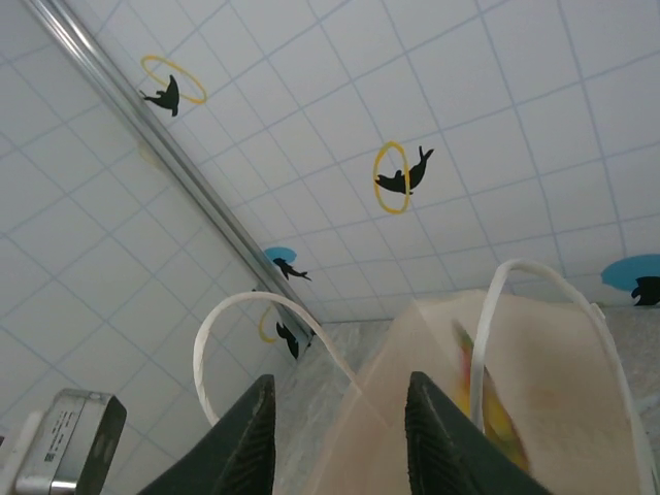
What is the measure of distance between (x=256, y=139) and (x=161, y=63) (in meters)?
0.166

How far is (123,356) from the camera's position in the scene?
57.0 centimetres

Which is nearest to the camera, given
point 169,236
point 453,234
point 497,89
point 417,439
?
point 417,439

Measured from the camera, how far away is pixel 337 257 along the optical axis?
0.673 m

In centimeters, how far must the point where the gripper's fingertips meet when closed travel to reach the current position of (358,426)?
17.3

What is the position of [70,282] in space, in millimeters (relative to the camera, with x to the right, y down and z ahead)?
(-352, 45, 534)

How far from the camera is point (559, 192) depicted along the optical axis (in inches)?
17.50

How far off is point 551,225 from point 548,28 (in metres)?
0.218

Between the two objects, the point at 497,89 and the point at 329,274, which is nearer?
the point at 497,89

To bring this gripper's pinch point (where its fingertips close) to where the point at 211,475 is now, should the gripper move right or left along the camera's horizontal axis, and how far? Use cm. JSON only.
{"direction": "left", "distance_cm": 1.9}

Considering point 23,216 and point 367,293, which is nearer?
point 23,216

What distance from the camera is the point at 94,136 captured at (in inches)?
22.97

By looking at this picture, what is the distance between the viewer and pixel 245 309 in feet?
2.439

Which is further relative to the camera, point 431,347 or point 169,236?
point 169,236

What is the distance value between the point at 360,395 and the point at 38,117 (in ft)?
1.847

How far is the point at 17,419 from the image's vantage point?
472 mm

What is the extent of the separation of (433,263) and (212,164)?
0.380 m

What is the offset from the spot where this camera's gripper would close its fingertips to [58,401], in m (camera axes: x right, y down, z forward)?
(-0.128, 0.035, 0.087)

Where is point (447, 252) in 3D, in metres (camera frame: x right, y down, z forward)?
(0.160, 0.006, 0.570)

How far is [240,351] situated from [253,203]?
0.264 meters

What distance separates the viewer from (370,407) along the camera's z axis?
25.9 centimetres

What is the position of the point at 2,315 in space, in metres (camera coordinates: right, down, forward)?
(-0.395, 0.080, 0.475)

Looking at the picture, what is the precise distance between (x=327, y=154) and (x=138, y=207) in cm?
30.8

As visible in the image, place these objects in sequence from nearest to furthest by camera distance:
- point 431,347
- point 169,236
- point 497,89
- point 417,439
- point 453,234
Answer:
point 417,439 → point 431,347 → point 497,89 → point 453,234 → point 169,236

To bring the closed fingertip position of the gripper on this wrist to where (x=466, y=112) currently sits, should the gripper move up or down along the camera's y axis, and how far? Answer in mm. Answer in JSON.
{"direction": "up", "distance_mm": 180}

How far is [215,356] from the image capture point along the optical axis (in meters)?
0.681

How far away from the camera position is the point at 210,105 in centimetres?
57.1
